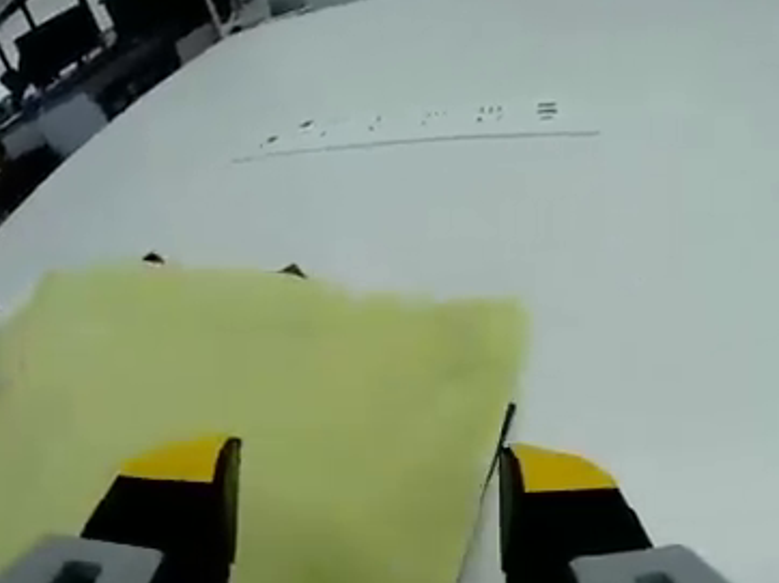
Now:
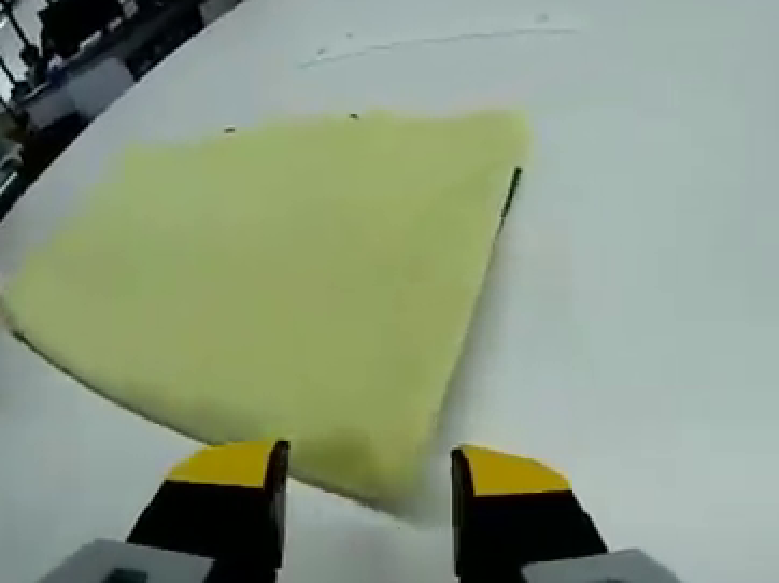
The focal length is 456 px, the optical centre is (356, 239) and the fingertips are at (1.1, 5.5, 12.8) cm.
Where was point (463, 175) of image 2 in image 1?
[452, 407]
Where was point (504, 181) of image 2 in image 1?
[498, 417]
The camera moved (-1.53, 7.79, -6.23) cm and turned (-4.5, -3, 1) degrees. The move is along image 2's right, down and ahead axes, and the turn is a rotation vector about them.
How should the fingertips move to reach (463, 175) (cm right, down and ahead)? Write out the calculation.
Match in image 1: (452, 407)
Lens distortion: small
With the camera's turn undone = (452, 407) rotated by (4.5, 3, -1) degrees = (477, 367)
Shift in y = 367 - 175 = 192 px
Pixels from centre = 367 - 239 = 128 px
Depth = (focal length * move down - pixels from centre * move ahead) / shift = (456 * 7.79 - 128 * (-6.23)) / 192 = (3552.24 - (-797.44)) / 192 = 4349.68 / 192 = 22.7 cm
Right of the camera ≈ 5.5 cm
Down from the camera ≈ -3.3 cm
Offset = (right, down, depth) - fingertips = (5.5, -3.3, 22.7) - (1.1, 5.5, 12.8) = (4.4, -8.8, 9.9) cm
If I closed now, would that point be between the fingertips? no
